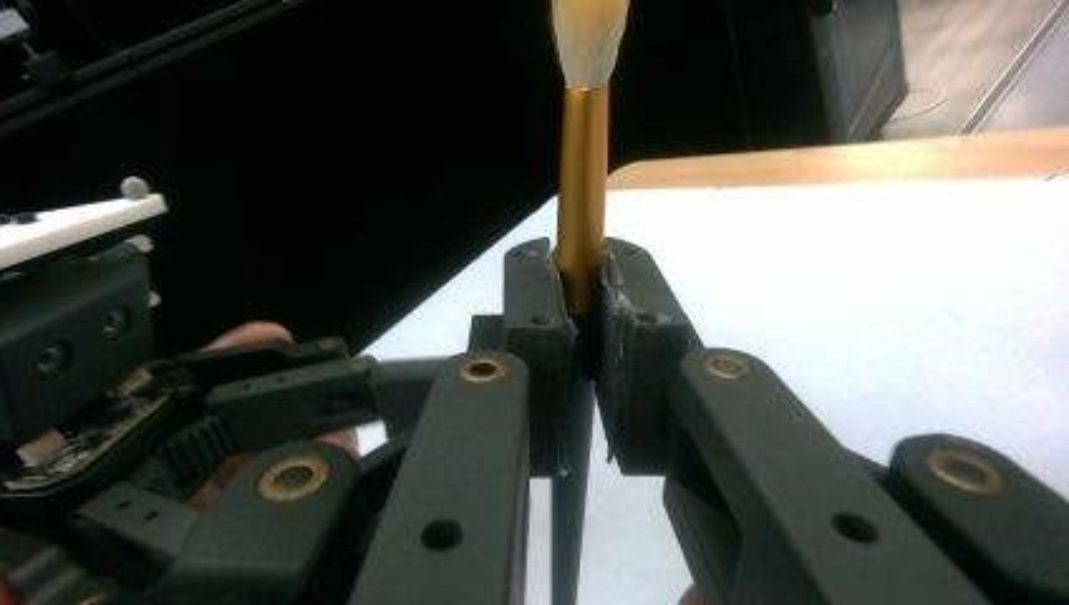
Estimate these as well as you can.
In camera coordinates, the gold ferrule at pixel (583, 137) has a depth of four inches.
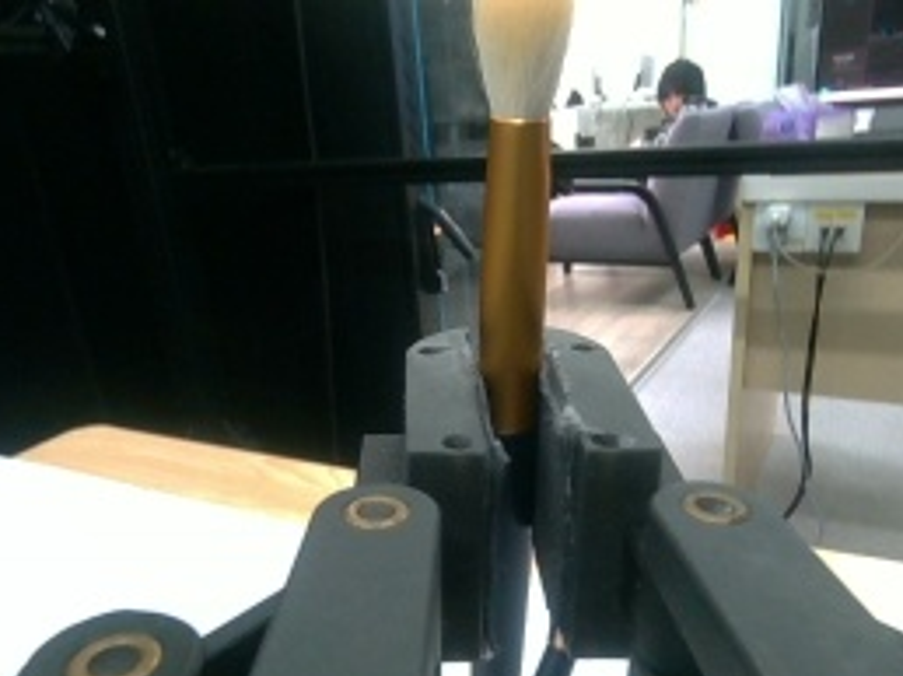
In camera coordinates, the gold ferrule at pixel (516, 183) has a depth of four inches.
